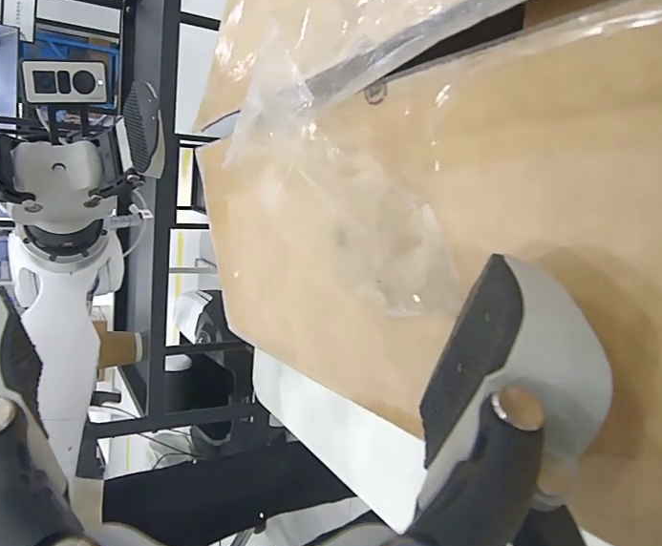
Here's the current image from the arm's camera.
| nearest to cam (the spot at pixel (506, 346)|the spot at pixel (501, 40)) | the spot at pixel (506, 346) |
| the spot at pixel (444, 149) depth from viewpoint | 14.2 centimetres |
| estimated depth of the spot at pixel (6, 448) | 6.8 centimetres |
